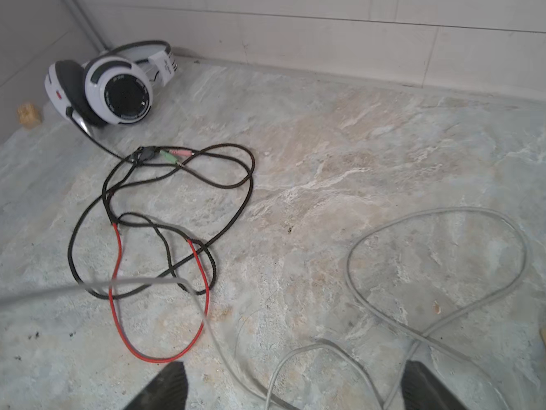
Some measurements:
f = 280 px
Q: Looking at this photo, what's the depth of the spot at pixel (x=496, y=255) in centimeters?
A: 27.8 centimetres, roughly.
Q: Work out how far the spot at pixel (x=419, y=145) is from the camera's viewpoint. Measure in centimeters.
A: That's 37.1 centimetres.
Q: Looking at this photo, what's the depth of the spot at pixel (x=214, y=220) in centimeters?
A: Depth: 37.7 centimetres.
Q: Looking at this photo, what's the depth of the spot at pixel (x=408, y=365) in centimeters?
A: About 8.0 centimetres from the camera.
